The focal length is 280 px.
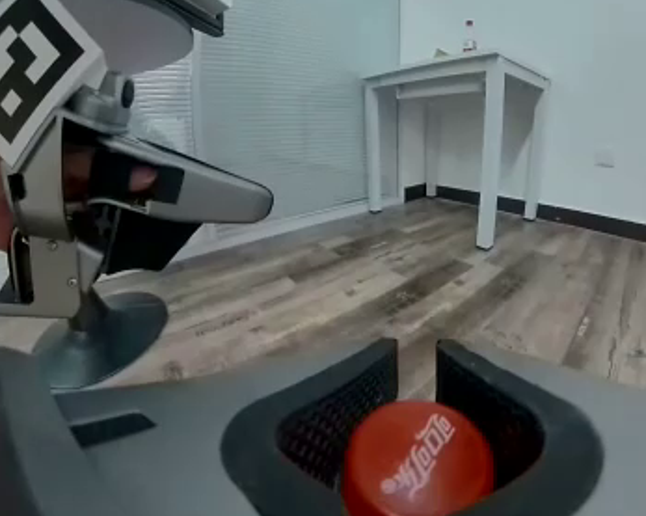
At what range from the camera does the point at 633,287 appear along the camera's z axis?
550 millimetres

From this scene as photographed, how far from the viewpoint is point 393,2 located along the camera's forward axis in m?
1.19

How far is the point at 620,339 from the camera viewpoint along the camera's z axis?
0.43m

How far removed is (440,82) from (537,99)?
21.52 inches

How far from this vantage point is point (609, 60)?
23.42 inches

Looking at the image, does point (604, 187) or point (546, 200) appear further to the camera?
point (546, 200)

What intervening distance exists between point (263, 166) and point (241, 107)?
0.914 ft

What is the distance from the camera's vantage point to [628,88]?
1.899 feet

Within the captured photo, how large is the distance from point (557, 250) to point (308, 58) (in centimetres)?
142.6

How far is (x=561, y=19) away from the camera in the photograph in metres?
0.69

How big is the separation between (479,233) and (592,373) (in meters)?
0.68

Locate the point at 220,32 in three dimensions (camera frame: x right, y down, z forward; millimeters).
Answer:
(-325, -580, 643)

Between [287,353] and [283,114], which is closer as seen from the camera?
[287,353]

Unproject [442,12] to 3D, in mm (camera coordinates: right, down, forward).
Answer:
(622, -1490, 1197)

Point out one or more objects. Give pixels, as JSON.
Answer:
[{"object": "red cap", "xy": [416, 468]}]

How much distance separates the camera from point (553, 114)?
3.040ft

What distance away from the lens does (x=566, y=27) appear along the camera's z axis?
685 mm
